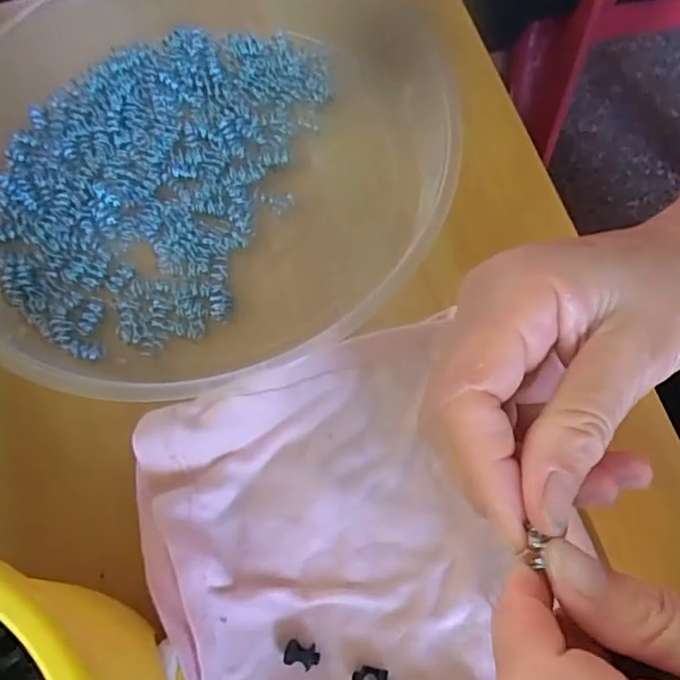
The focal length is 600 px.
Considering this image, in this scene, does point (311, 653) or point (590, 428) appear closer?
point (590, 428)

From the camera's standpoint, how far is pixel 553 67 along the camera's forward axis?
64.9 centimetres

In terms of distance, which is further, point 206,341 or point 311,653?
point 206,341

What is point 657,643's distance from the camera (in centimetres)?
13.7

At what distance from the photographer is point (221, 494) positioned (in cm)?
23.4

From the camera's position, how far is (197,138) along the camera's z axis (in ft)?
1.02

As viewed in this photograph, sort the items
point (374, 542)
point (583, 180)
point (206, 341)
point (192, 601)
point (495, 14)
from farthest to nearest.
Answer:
point (583, 180), point (495, 14), point (206, 341), point (374, 542), point (192, 601)

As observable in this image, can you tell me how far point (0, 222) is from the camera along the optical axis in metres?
0.30

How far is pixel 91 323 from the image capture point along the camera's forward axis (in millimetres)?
274

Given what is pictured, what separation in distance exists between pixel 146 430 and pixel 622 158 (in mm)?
908

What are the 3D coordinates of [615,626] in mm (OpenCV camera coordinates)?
(68, 71, 141)

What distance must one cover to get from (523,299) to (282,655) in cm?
15.3

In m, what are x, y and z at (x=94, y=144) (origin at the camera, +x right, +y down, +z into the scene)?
(-0.121, -0.096, 0.315)

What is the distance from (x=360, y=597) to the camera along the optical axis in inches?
8.58

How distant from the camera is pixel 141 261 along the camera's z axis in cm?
28.5

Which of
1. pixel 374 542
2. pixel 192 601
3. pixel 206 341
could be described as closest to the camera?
pixel 192 601

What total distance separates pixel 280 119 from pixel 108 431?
171 millimetres

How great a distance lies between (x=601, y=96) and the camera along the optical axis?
0.96 metres

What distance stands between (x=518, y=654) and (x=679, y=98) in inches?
41.77

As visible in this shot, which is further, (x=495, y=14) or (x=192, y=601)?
(x=495, y=14)

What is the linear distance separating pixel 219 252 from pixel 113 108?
4.17 inches

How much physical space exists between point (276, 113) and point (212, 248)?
81 millimetres

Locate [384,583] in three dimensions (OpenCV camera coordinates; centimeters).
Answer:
(1.7, 9.2, 21.9)
